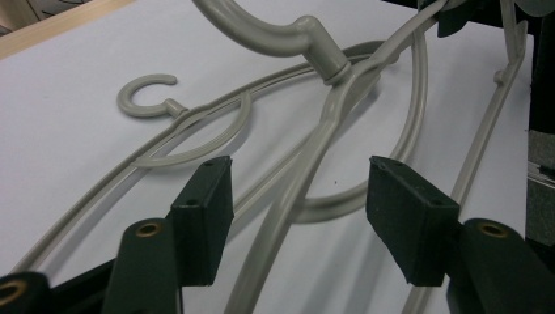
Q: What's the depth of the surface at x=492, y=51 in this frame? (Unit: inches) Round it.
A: 14 inches
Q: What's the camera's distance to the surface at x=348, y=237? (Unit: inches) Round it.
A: 8 inches
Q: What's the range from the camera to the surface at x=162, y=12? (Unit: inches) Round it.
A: 15 inches
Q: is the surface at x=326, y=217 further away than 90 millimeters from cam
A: yes
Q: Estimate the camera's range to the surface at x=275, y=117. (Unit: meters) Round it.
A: 0.27 meters
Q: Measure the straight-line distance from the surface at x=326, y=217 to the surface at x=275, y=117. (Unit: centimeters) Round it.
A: 11 centimeters
